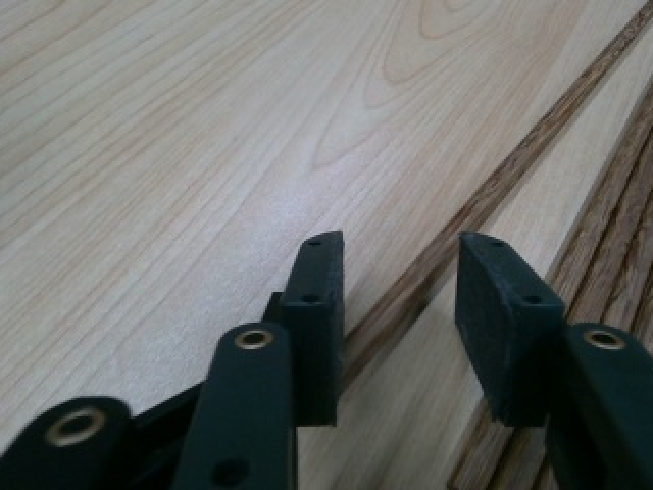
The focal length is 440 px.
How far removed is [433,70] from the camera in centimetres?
15.8

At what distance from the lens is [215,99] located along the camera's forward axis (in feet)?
0.492

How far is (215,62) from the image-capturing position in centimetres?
15.9

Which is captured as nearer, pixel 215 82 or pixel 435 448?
pixel 435 448

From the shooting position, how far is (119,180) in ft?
0.436

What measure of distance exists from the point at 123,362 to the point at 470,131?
120 millimetres

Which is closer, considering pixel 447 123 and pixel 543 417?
pixel 543 417

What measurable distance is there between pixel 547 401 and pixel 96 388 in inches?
3.71

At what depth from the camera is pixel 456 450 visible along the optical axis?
9.5 centimetres

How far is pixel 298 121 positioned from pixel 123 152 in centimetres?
5.4

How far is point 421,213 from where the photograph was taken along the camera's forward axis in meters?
0.126

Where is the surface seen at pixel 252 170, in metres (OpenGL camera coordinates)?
(-0.022, 0.022, -0.135)

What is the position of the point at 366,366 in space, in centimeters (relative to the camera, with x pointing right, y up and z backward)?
(1.0, -2.9, -10.4)

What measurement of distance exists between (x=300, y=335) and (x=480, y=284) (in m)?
0.034

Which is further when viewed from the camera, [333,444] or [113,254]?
[113,254]

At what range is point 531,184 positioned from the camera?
0.131 metres

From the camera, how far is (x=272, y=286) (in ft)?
0.378

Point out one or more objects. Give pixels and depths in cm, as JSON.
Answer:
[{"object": "single dark wooden chopstick", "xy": [494, 188], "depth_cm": 13.0}]
